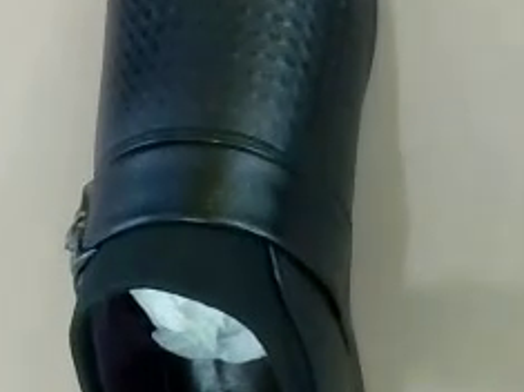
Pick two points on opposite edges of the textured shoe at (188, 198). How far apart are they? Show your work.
Real size ≈ 7.0 cm
Opposite edges: (86, 197), (352, 202)
Size in pixels = √((352 - 86)² + (202 - 197)²) = 266 px
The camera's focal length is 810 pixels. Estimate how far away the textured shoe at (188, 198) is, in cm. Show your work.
Depth = focal length · real size / size in pixels = 810 · 7.0 / 266 = 21.3 cm
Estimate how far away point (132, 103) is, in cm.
20.4
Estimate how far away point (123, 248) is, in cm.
19.0
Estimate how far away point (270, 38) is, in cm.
19.8
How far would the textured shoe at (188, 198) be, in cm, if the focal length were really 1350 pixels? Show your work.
Depth = focal length · real size / size in pixels = 1350 · 7.0 / 266 = 35.5 cm
